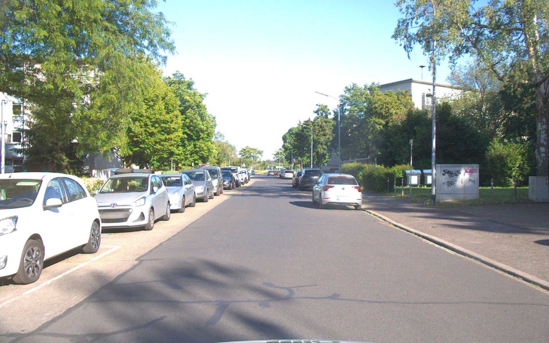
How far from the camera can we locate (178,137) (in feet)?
137

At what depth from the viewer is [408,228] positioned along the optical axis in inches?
524

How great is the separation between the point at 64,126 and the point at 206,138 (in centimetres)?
2644

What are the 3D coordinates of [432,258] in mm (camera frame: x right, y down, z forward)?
(2775, 1552, 8363)

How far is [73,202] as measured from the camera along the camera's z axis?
8.11m

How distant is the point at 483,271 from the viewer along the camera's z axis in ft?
23.9

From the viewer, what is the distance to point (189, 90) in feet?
168

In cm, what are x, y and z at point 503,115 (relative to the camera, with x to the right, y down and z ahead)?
(3011, -682, 6199)

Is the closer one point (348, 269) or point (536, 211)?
point (348, 269)

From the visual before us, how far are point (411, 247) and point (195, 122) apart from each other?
39960mm

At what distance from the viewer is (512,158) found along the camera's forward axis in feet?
102

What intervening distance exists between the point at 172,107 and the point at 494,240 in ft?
114

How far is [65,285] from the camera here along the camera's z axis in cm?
641

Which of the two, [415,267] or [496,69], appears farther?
[496,69]

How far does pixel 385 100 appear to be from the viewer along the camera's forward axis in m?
69.5

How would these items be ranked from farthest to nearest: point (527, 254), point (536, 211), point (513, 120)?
point (513, 120) > point (536, 211) > point (527, 254)

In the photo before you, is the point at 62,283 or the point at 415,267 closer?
the point at 62,283

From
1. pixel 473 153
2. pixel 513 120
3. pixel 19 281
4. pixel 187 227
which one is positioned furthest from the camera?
pixel 513 120

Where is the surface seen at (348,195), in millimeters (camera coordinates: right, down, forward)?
(2806, 1048, 18642)

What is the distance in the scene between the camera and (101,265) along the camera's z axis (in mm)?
7706

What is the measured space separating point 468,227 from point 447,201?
722 centimetres

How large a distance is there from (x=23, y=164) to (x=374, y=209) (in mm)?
34808

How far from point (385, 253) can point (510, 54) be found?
11.9 m
